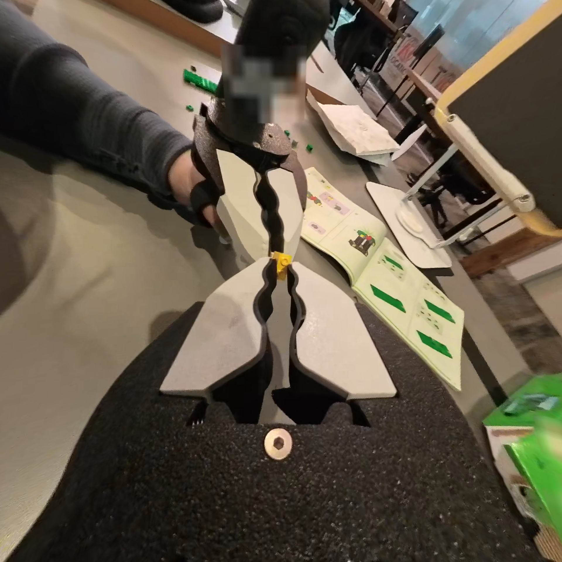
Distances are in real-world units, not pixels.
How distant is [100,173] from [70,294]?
0.441 ft

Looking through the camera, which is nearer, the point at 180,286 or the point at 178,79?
the point at 180,286

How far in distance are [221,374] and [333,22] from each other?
4.923 meters

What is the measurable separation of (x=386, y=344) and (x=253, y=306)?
49mm

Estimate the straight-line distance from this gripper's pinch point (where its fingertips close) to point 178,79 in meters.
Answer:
0.436

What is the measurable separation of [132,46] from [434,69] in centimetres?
534.9

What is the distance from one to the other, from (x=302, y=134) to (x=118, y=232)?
433mm

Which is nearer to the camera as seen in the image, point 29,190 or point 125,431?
point 125,431

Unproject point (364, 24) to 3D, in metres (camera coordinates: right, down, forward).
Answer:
(0.905, -2.785, 2.562)

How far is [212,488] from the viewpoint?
1.70 inches

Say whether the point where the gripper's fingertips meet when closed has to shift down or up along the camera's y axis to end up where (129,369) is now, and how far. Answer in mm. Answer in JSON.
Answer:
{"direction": "down", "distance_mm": 35}

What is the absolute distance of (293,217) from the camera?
17.3 centimetres

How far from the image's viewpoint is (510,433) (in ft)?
0.913

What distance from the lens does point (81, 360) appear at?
16.0cm

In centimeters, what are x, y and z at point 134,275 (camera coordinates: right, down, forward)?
(-12.6, -0.5, 20.3)

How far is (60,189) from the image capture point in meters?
0.210

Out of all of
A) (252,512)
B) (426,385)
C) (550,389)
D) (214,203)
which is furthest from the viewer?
(550,389)

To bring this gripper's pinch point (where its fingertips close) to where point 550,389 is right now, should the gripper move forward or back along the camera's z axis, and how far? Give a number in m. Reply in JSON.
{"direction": "forward", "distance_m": 0.202}

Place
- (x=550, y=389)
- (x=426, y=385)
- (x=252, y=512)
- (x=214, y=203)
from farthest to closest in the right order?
(x=550, y=389) → (x=214, y=203) → (x=426, y=385) → (x=252, y=512)

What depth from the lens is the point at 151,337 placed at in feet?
0.610

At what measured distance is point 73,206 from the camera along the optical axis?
0.207 metres

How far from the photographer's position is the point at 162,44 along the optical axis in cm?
41.5

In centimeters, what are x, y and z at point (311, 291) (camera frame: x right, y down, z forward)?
(1.3, 0.4, 10.1)

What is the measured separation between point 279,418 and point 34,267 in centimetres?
22.2

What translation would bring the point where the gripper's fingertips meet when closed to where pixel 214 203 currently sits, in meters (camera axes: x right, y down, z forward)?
(-0.045, -0.043, 0.017)

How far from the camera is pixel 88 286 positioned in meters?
0.183
